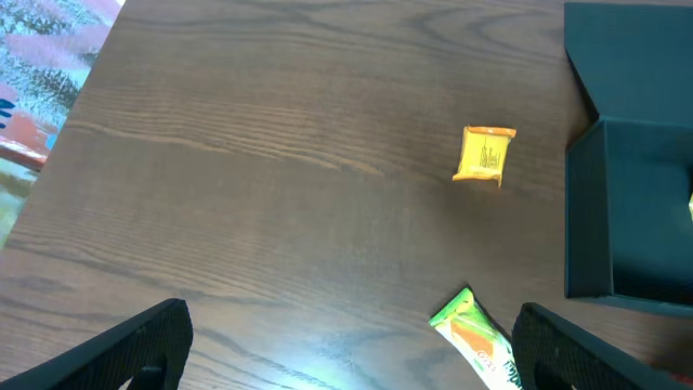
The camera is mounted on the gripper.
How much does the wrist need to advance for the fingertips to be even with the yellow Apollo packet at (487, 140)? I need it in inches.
13.5in
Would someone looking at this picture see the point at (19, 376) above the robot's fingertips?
no
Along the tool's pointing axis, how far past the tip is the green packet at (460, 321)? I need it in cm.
20.7cm
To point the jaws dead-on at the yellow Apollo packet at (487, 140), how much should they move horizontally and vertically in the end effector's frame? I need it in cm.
16.9cm right, then 5.6cm down
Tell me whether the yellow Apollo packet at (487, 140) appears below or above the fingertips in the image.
above
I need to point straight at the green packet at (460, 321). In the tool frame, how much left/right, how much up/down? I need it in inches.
4.7in right, then 8.4in down
